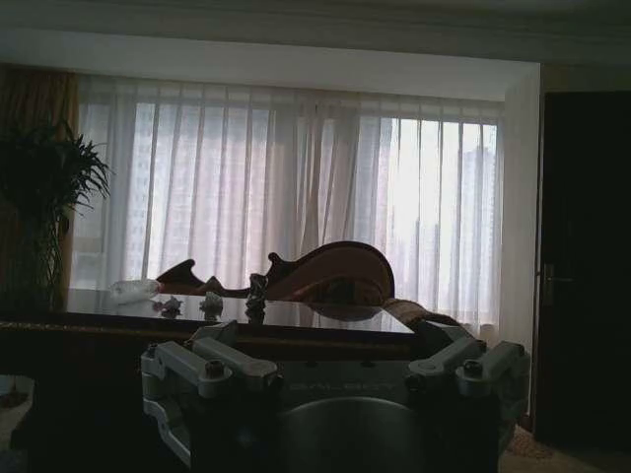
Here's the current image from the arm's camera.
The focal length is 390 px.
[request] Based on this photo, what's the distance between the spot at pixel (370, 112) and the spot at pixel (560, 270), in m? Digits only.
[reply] 1.88
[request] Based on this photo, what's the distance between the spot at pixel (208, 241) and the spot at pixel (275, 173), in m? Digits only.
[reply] 0.78
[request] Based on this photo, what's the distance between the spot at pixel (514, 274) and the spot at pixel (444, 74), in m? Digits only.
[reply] 1.42
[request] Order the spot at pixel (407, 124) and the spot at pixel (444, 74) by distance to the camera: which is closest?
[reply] spot at pixel (444, 74)
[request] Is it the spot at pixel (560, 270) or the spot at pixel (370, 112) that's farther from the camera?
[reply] spot at pixel (370, 112)
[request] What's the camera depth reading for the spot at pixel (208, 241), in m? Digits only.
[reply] 3.14
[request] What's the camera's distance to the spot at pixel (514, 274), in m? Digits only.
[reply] 2.51
